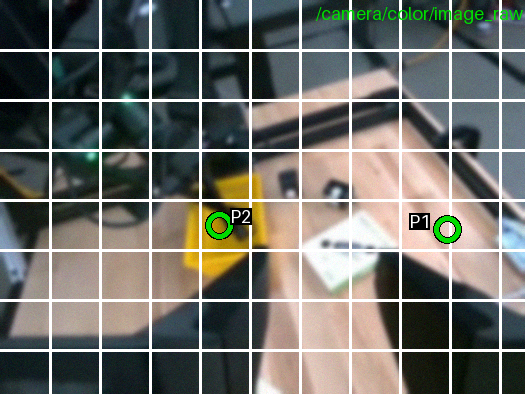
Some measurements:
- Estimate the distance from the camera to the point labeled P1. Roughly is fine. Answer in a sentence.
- Along the camera's viewing axis, the point labeled P1 is 19 inches out.
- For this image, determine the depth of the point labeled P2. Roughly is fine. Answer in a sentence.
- The camera sees the point labeled P2 at a depth of 23 inches.
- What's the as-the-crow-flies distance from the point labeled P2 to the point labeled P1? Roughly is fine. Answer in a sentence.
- The 3D distance between the point labeled P2 and the point labeled P1 comes to 14 inches.
